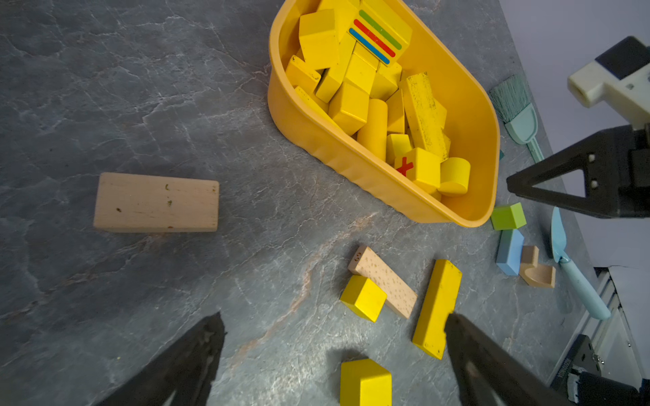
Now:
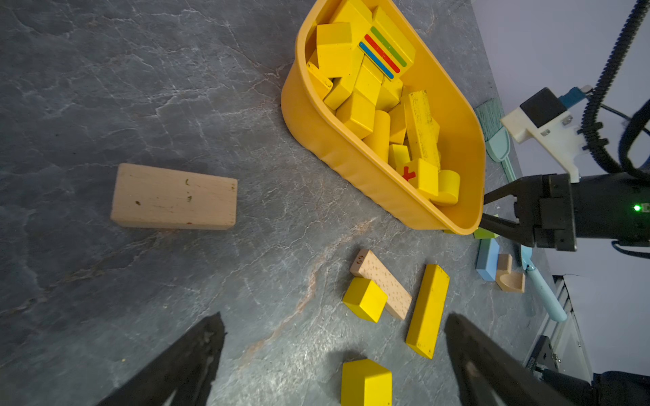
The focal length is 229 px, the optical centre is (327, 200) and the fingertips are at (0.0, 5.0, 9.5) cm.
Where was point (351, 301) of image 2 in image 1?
[347, 300]
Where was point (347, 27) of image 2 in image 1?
[331, 14]
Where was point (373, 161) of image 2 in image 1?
[362, 156]
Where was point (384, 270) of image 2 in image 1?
[385, 267]
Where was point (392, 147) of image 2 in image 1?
[390, 136]
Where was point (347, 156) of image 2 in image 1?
[336, 151]
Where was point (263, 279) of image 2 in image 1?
[254, 279]
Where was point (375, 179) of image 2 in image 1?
[369, 173]
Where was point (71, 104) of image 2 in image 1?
[63, 119]
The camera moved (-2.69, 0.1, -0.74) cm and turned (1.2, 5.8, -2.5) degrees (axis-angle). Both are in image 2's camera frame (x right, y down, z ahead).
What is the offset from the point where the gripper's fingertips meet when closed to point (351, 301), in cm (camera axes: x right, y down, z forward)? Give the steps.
In image 1: (347, 300)
Lens distortion: small
Without the rotation = (347, 300) rotated by (-1.2, -5.8, 2.5) degrees = (319, 306)
Shift in x = 319 - 351 = -32 px
Pixels from centre = 319 - 327 = -8 px
Depth = (focal length × move right - pixels from centre × move ahead) / shift = (229 × (-2.69) - (-8) × (-0.74)) / (-32) = (-616.01 - 5.92) / (-32) = -621.93 / (-32) = 19.4 cm
Right of the camera ≈ 2.0 cm
Down from the camera ≈ 8.1 cm
Offset = (right, down, depth) - fingertips = (2.0, 8.1, 19.4) - (0.0, 5.0, 9.5) = (2.0, 3.1, 9.9) cm
Would the fingertips close on that exact spot? no
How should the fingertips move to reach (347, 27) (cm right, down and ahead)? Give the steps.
In image 1: (331, 14)
Lens distortion: small
Without the rotation = (331, 14) rotated by (-1.2, -5.8, 2.5) degrees = (316, 21)
Shift in x = 316 - 347 = -31 px
Pixels from centre = 316 - 327 = -11 px
Depth = (focal length × move right - pixels from centre × move ahead) / shift = (229 × (-2.69) - (-11) × (-0.74)) / (-31) = (-616.01 - 8.14) / (-31) = -624.15 / (-31) = 20.1 cm
Right of the camera ≈ 1.8 cm
Down from the camera ≈ -14.2 cm
Offset = (right, down, depth) - fingertips = (1.8, -14.2, 20.1) - (0.0, 5.0, 9.5) = (1.8, -19.2, 10.6) cm
Would the fingertips close on that exact spot? no
